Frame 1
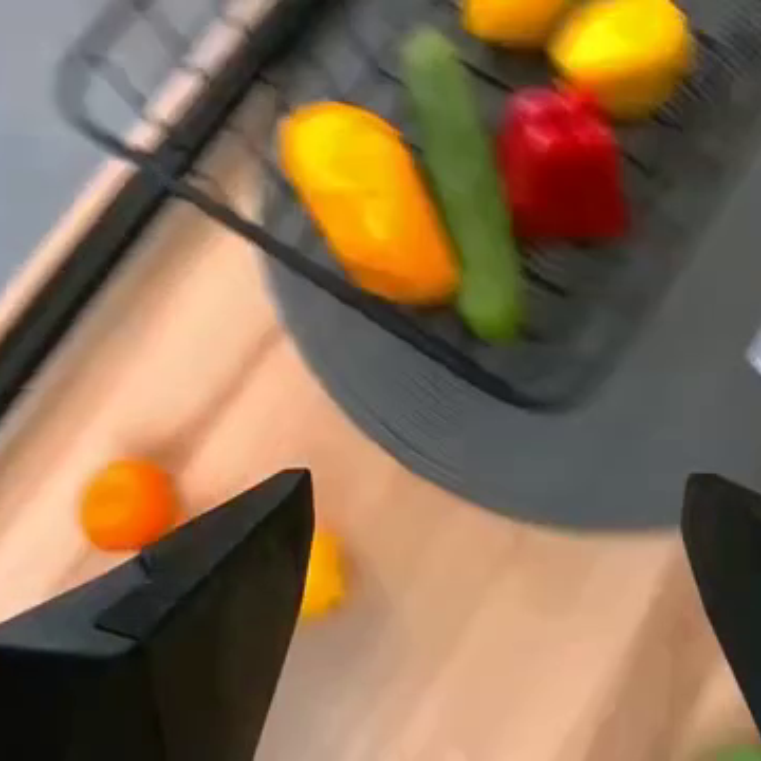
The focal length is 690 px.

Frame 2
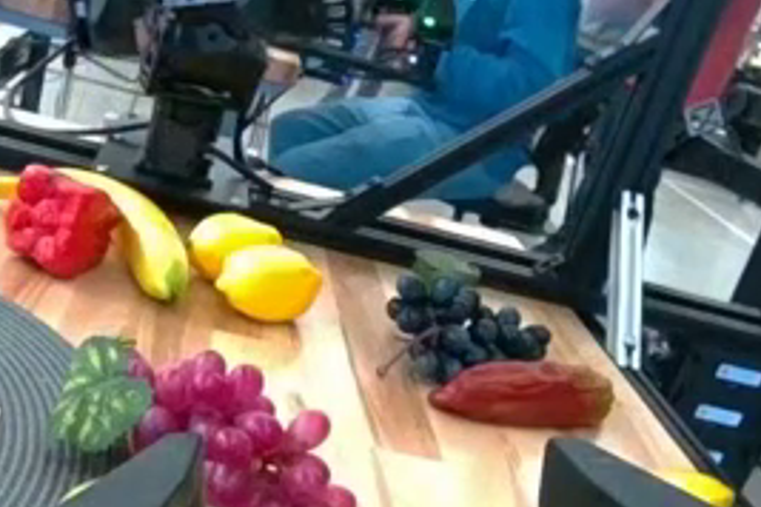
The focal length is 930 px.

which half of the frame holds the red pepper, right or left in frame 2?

left

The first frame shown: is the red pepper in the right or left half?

right

